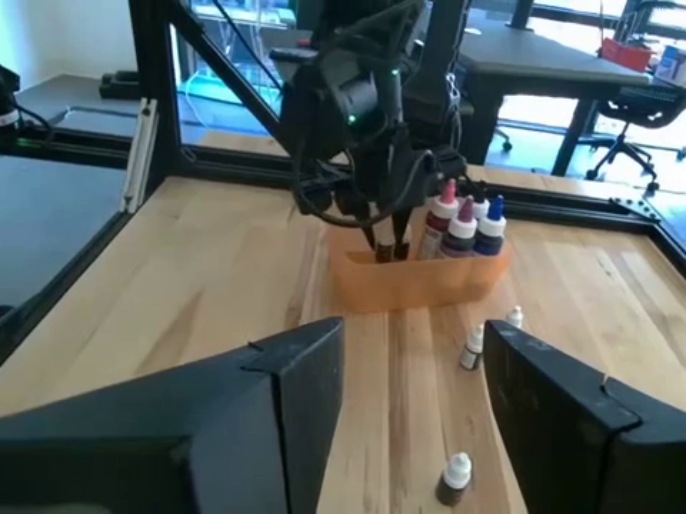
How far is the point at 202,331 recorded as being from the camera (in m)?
0.43

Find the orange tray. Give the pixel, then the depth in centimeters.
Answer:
(410, 280), 46.1 centimeters

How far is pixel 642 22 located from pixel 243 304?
3.46 m

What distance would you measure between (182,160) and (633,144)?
349.7cm

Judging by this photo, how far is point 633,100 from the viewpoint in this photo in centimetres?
275.1

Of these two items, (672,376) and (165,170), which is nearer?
(672,376)

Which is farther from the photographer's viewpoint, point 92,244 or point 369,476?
point 92,244

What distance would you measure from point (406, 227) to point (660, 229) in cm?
45.1

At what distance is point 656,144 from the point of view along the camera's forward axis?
129.23 inches

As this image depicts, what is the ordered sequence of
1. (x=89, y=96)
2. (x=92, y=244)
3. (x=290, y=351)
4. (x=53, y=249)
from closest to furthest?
1. (x=290, y=351)
2. (x=92, y=244)
3. (x=53, y=249)
4. (x=89, y=96)

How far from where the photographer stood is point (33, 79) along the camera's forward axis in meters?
3.18

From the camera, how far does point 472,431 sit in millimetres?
369

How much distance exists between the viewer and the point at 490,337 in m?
0.10

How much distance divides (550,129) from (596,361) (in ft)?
10.79

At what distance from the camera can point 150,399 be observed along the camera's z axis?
0.187 feet

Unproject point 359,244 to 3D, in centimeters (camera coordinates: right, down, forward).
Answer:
(2.0, -1.4, 52.5)

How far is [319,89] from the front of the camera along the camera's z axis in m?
0.35

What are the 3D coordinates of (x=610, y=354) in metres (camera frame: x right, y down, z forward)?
(0.276, 0.101, 0.455)
